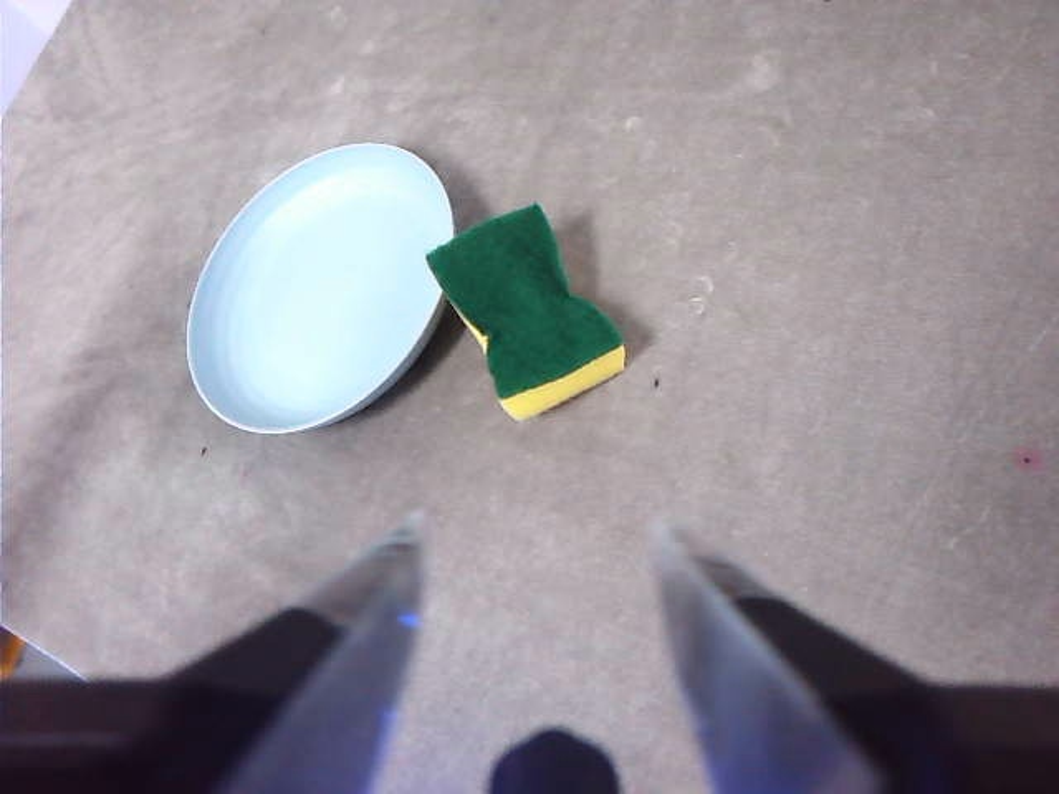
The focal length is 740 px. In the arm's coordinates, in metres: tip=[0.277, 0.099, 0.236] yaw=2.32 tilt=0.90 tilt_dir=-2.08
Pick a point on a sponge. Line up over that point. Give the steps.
Sponge: pixel (550, 346)
Where the gripper would land: (736, 696)
Offset right in the picture ≈ -0.067 m
Offset up in the picture ≈ 0.158 m
Picture right, in the arm's axes = (cos(yaw), sin(yaw)) = (cos(2.32), sin(2.32)) = (-0.681, 0.732)
Picture up, in the arm's axes = (-sin(yaw), cos(yaw)) = (-0.732, -0.681)
Move = offset right × picture right + offset up × picture up = -0.067 × (-0.681, 0.732) + 0.158 × (-0.732, -0.681) = (-0.070, -0.157) m
New position = tip + move = (0.277, 0.099) + (-0.070, -0.157) = (0.207, -0.058) m
Distance to move = √((-0.070)² + (-0.157)²) = 0.172 m
Lined up already (within 0.02 m)? 0.172 ≥ 0.02, so no
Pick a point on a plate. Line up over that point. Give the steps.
Plate: pixel (318, 293)
Where the gripper would land: (736, 696)
Offset right in the picture ≈ -0.236 m
Offset up in the picture ≈ 0.247 m
Picture right, in the arm's axes = (cos(yaw), sin(yaw)) = (cos(2.32), sin(2.32)) = (-0.681, 0.732)
Picture up, in the arm's axes = (-sin(yaw), cos(yaw)) = (-0.732, -0.681)
Move = offset right × picture right + offset up × picture up = -0.236 × (-0.681, 0.732) + 0.247 × (-0.732, -0.681) = (-0.020, -0.341) m
New position = tip + move = (0.277, 0.099) + (-0.020, -0.341) = (0.257, -0.242) m
Distance to move = √((-0.020)² + (-0.341)²) = 0.342 m
Lined up already (within 0.02 m)? 0.342 ≥ 0.02, so no
